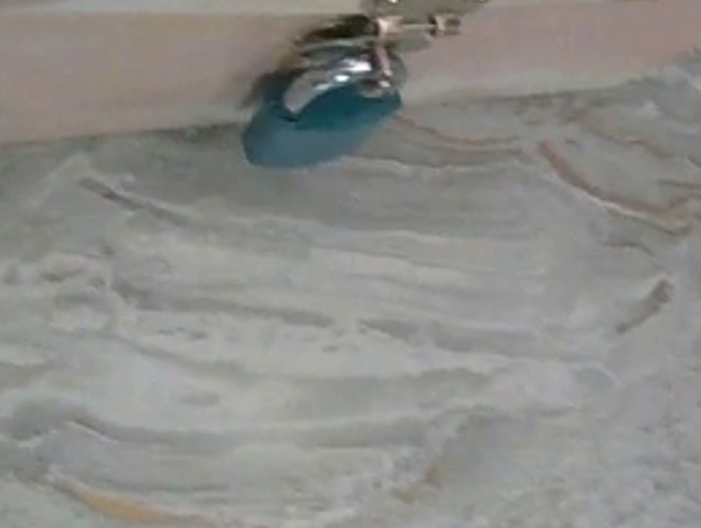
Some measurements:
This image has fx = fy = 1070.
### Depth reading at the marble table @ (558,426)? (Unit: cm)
24.6

